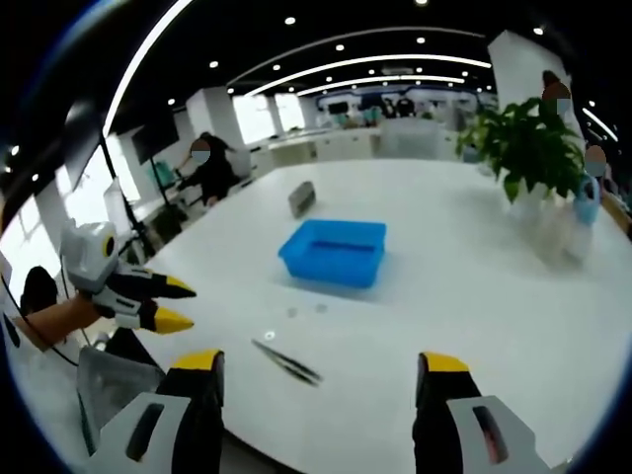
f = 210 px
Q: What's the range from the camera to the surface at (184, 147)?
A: ~3258 millimeters
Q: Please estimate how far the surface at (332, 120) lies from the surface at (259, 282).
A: ~5263 millimeters
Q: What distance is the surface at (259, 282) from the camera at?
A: ~389 millimeters
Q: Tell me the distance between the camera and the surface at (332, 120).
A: ~4475 millimeters
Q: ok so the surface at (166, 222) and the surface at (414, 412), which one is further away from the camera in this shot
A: the surface at (166, 222)
